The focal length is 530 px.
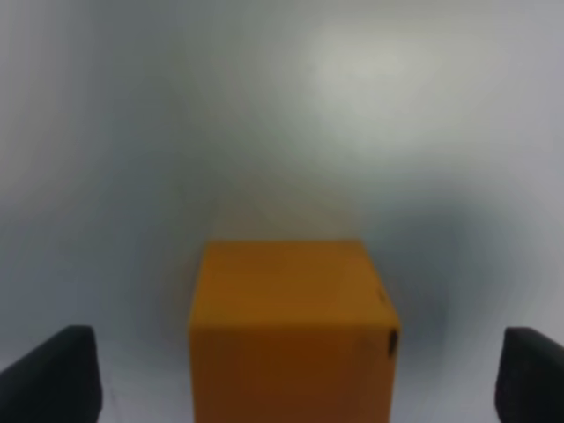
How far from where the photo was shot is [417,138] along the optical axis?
0.140 m

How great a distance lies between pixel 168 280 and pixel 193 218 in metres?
0.021

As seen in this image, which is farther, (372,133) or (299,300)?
(372,133)

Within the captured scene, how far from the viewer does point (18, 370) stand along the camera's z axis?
9.8 cm

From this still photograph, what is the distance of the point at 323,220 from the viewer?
0.149 metres

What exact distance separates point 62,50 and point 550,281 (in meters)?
0.145

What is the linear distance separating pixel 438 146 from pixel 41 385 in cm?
10.6

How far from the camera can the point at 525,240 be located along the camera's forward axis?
0.490 ft

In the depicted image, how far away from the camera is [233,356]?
0.112 meters

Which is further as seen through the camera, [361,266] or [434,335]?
[434,335]

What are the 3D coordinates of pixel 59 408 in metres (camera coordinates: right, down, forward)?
(-0.043, 0.037, 0.103)

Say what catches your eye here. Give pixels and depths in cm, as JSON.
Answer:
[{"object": "loose orange cube", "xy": [292, 325], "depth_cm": 11.0}]

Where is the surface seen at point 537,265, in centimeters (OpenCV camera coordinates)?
(7.0, 1.4, 15.2)

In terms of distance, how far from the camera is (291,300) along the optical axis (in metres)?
0.119

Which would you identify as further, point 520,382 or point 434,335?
point 434,335

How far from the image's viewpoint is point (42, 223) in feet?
0.492

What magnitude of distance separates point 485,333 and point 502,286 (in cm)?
1.6

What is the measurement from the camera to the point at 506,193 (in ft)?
0.476
